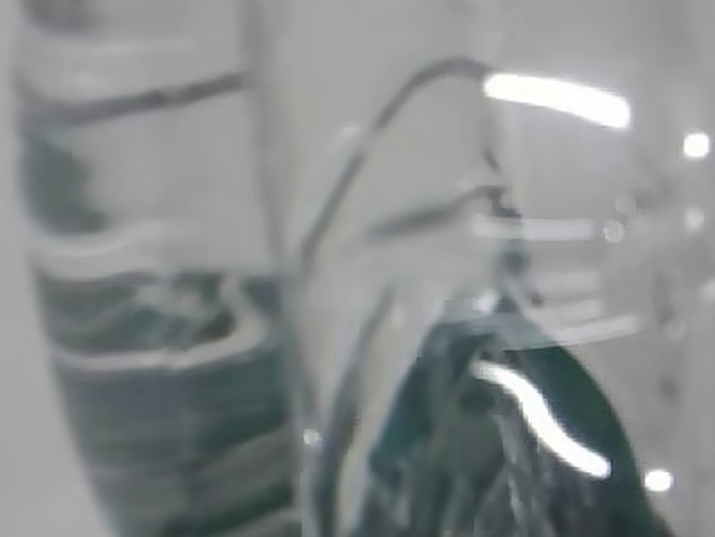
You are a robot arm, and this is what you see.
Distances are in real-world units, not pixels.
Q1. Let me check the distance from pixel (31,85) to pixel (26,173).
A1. Best guess: 3.0 cm.

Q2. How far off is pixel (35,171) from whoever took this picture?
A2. Depth: 31.3 cm.

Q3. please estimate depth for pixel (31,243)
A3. I'd say 31.3 cm.

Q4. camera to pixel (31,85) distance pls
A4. Pixel (31,85) sits about 31.3 cm away.

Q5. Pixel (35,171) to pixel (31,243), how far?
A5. roughly 2.5 cm

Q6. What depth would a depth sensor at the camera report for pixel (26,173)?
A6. The depth is 31.1 cm.

